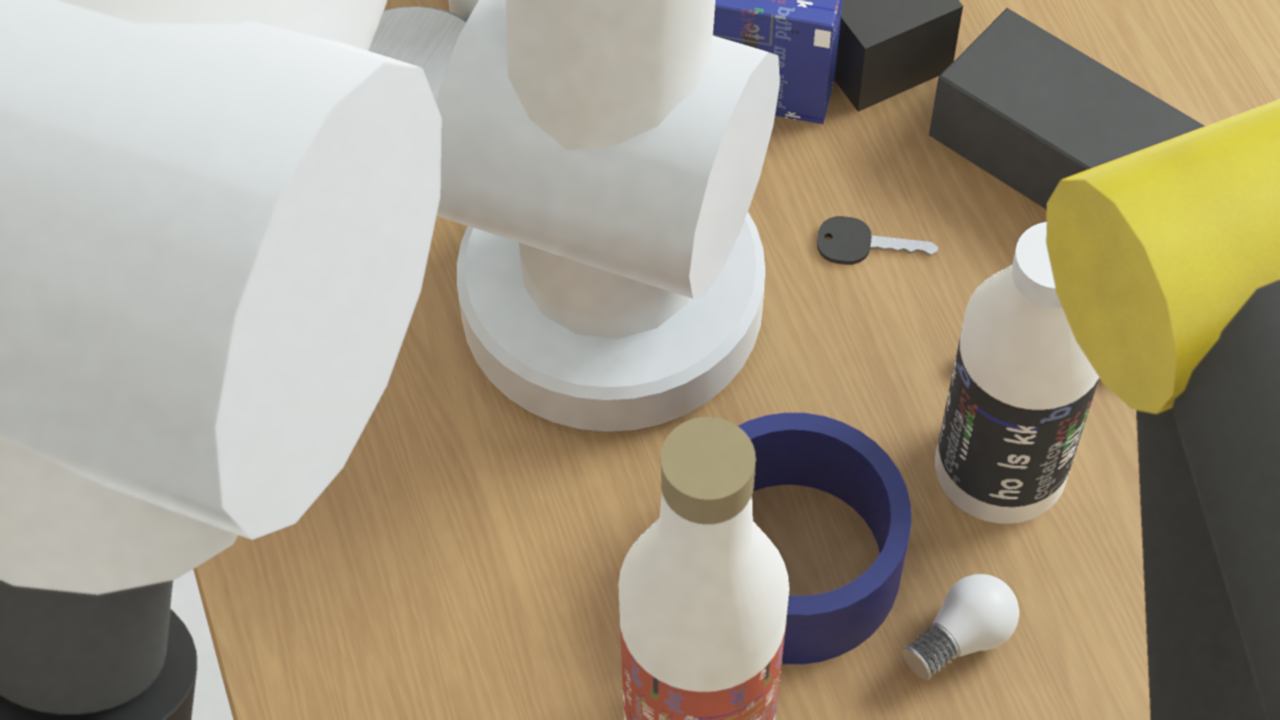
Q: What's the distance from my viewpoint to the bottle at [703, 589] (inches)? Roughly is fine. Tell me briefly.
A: Somewhere near 29 in.
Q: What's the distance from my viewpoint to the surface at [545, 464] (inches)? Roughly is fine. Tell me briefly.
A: Maybe 38 in.
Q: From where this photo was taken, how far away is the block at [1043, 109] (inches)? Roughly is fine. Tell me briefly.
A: 40 in or so.
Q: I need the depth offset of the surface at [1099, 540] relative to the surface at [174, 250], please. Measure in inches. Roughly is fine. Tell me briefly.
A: Estimated 21 in.
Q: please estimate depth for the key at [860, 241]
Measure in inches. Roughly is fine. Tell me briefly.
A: About 40 in from the camera.
